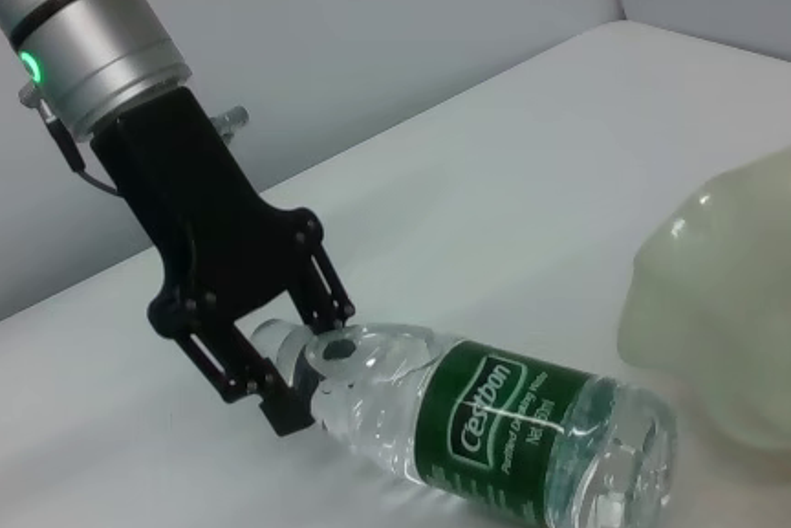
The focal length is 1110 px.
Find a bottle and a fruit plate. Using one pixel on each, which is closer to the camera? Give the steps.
Bottle: at (570, 451), depth: about 38.1 cm
Fruit plate: at (733, 274), depth: about 47.9 cm
Compare the depths: 38.1 < 47.9
Answer: bottle
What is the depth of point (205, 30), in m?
0.82
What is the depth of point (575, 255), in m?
0.60
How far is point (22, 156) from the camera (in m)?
0.80
